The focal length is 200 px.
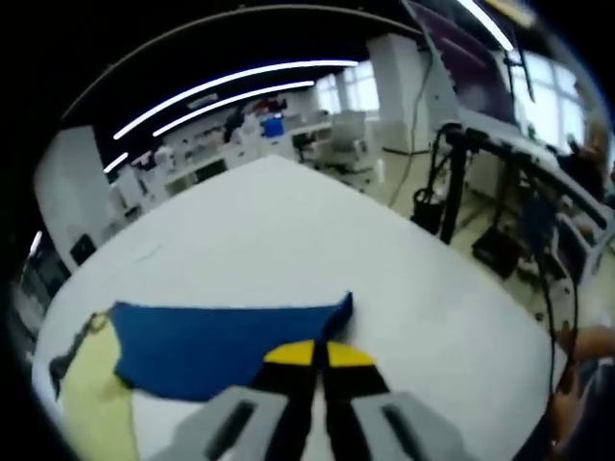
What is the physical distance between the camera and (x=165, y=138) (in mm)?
4344

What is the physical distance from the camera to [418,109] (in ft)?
9.125

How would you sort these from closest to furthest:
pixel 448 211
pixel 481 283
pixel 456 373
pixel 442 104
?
pixel 456 373 → pixel 481 283 → pixel 448 211 → pixel 442 104

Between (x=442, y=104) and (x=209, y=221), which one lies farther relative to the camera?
(x=442, y=104)

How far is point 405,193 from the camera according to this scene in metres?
2.009

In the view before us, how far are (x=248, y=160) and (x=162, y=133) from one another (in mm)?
5293

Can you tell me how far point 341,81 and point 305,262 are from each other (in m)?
6.303

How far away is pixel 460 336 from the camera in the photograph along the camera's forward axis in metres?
0.127

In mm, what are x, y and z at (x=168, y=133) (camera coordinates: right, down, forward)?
(-4601, -3658, 4305)

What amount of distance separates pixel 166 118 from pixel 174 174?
4304 mm

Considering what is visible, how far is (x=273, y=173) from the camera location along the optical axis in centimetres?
62.4

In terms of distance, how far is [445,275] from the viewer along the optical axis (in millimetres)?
181

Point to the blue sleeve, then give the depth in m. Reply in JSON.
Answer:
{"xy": [221, 346], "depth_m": 0.160}

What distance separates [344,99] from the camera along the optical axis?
451.4 cm

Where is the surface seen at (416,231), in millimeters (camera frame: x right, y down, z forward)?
(135, -25, 246)

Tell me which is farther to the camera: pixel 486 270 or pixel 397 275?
pixel 486 270

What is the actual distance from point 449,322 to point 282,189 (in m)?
0.440

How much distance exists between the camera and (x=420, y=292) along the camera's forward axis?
0.572 feet
